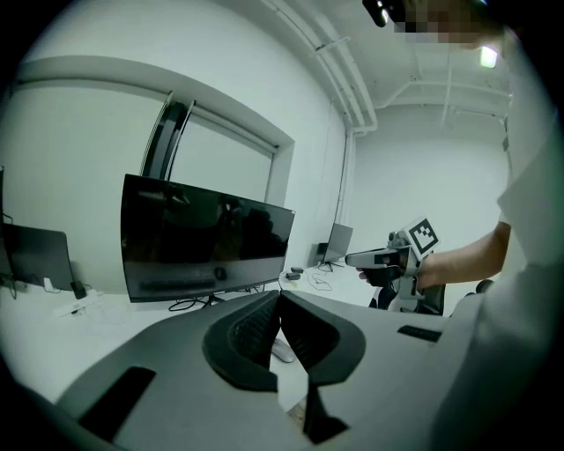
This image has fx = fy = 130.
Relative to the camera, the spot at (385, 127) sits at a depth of 1.50 m.
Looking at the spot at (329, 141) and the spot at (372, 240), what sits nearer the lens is the spot at (329, 141).
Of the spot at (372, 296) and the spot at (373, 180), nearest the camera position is the spot at (372, 296).
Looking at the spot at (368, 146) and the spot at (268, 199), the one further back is the spot at (368, 146).
